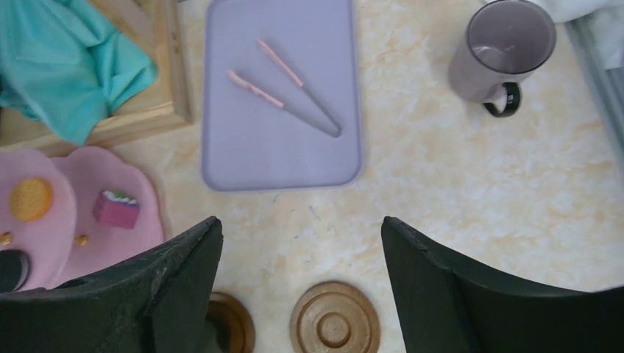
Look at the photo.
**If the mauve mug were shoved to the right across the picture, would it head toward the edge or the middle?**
the edge

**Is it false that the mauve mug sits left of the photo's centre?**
yes

